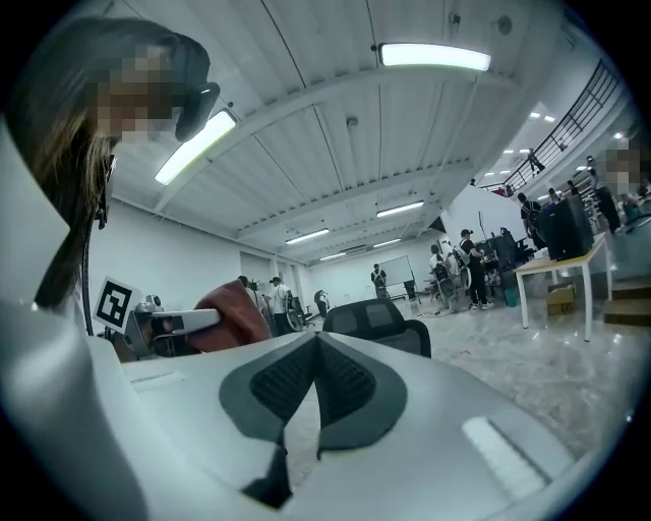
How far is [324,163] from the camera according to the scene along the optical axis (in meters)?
2.13

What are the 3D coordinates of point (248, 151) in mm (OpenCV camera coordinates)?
(-911, -1328, 1636)

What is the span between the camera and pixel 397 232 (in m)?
4.75

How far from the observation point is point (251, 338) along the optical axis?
218 mm

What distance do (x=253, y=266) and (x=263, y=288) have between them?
762 millimetres

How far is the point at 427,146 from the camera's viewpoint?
193.1 cm

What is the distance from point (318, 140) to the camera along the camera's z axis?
1.73 meters

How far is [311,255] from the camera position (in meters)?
5.16

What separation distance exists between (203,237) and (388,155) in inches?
151.32

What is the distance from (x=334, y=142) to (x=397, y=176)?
60.53 inches

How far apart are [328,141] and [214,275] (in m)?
3.23

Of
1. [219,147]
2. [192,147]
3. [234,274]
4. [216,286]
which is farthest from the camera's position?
[234,274]

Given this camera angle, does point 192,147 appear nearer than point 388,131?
Yes

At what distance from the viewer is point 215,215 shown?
8.873 feet

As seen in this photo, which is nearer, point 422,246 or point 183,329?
point 183,329

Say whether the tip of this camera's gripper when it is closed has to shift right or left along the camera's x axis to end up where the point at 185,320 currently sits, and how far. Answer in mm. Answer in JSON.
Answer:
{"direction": "left", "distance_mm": 181}

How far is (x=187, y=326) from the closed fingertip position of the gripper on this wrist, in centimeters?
19.5

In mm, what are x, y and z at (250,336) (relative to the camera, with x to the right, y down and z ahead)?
(-112, 130, 219)

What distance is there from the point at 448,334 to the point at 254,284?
4.44 meters

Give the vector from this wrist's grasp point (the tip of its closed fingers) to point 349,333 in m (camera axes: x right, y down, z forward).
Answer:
(0.130, 0.279, 0.504)

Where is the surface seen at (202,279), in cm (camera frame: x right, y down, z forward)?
(-231.5, 47.0, 259.4)

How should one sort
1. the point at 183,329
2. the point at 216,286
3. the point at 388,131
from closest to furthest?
the point at 183,329 < the point at 388,131 < the point at 216,286

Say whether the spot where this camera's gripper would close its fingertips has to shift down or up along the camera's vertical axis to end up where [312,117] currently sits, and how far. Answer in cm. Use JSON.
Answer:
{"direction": "up", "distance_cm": 161.3}

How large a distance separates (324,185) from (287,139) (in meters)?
1.16

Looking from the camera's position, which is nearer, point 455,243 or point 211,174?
point 211,174

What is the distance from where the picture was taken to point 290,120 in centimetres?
138.2

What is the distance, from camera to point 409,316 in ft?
11.41
